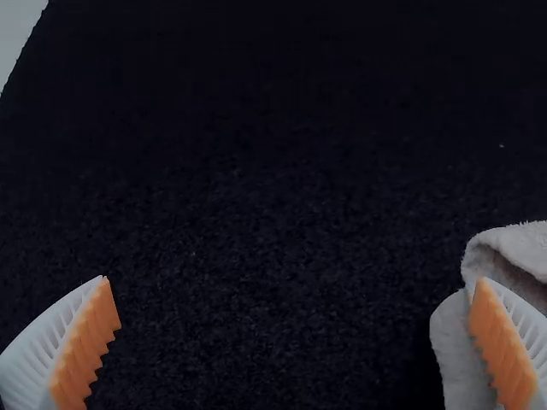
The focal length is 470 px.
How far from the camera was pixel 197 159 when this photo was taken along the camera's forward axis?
0.753 ft

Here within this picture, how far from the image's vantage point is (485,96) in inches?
10.34

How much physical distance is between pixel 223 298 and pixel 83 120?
5.67 inches

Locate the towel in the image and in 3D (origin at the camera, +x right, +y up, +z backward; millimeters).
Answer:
(466, 350), at (58, -47, -146)

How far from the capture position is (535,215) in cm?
21.4

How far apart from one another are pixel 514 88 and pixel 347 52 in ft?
0.373

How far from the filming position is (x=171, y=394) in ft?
0.542

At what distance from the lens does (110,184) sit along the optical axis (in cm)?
22.1

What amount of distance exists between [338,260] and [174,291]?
0.233ft

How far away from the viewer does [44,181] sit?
0.222 meters

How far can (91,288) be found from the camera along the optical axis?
0.335 ft

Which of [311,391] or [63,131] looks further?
[63,131]

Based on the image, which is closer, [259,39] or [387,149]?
[387,149]

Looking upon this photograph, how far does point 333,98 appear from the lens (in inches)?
10.06

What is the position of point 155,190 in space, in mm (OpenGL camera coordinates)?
(-69, 11, -219)

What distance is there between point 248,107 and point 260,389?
0.150m

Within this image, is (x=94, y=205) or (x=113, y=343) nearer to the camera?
(x=113, y=343)

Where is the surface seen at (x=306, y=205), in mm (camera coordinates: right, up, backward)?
(4, 4, -216)
